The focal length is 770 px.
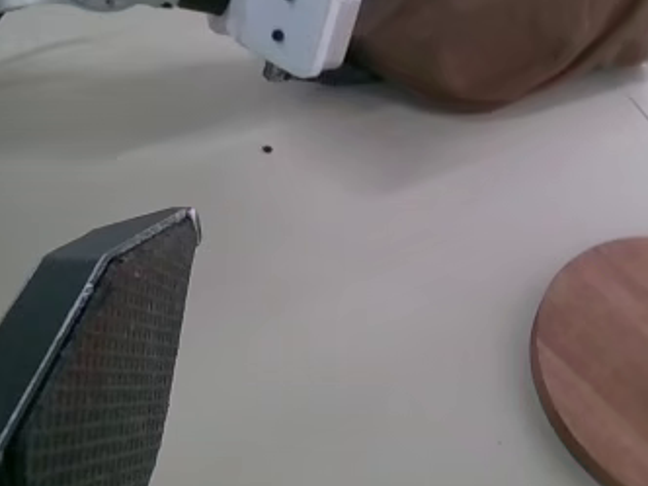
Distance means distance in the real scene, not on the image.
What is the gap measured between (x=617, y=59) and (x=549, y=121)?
7.9 centimetres

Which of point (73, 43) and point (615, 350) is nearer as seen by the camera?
point (615, 350)

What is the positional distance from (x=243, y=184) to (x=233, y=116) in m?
0.05

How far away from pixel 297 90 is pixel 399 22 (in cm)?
7.1

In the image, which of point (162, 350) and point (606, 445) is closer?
point (162, 350)

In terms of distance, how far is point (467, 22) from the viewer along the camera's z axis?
0.43m

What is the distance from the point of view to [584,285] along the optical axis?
13.99 inches

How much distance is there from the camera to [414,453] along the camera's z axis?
12.36 inches

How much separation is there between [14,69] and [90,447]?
418 mm

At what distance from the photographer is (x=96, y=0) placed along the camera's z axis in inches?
13.95

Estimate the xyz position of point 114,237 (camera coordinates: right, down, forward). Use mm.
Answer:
(-23, -1, 85)

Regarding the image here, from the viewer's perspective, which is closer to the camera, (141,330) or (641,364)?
(141,330)

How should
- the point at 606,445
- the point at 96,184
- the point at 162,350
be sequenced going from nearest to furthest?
the point at 162,350 → the point at 606,445 → the point at 96,184

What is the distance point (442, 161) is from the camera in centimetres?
41.7

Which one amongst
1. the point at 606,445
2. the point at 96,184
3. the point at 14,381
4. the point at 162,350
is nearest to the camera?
the point at 14,381

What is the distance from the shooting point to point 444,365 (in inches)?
13.39

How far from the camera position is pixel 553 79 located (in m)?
0.46

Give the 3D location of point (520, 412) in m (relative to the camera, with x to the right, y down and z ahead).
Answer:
(0.083, 0.071, 0.326)

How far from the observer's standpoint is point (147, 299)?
0.09 meters

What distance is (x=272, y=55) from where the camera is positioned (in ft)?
1.24

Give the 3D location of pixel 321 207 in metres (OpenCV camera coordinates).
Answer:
(-0.001, -0.018, 0.391)

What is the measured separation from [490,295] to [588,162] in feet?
0.37

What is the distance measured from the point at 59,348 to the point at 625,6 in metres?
0.48
